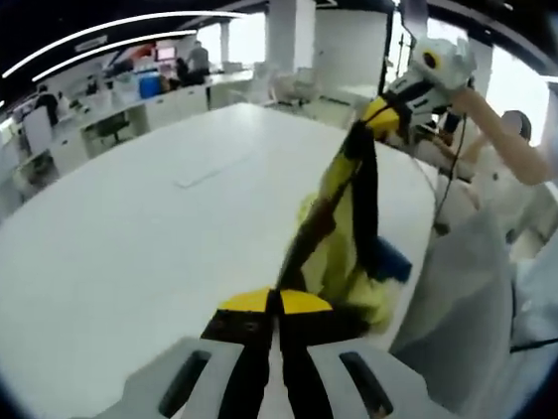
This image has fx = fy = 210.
So which is further, the spot at pixel (182, 320) or the spot at pixel (222, 291)?
spot at pixel (222, 291)
So which is further, the spot at pixel (423, 255) or the spot at pixel (375, 34)?
spot at pixel (375, 34)
So which is further, the spot at pixel (406, 203) or the spot at pixel (339, 105)?
spot at pixel (339, 105)
Depth reading at the spot at pixel (265, 152), in cm? A rough figure will do.
68
The spot at pixel (222, 291) to the spot at pixel (375, 34), how far, in cm? A rough figure will do.
520
Let me check the distance from the spot at pixel (406, 203) to the spot at pixel (182, 320). Measure in cm. A rough figure will do.
58
what is distance between the spot at pixel (265, 152) and the spot at pixel (423, 255)
Measure in cm. A rough figure will do.
56
